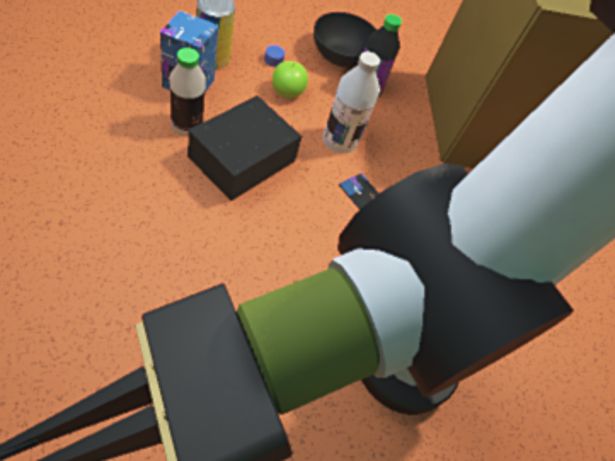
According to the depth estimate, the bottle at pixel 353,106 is 837 mm from the camera.
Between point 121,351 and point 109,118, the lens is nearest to point 121,351.
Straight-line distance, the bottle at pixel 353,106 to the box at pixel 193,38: 279 mm.
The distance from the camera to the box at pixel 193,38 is 840 mm.
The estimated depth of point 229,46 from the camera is 956 mm.
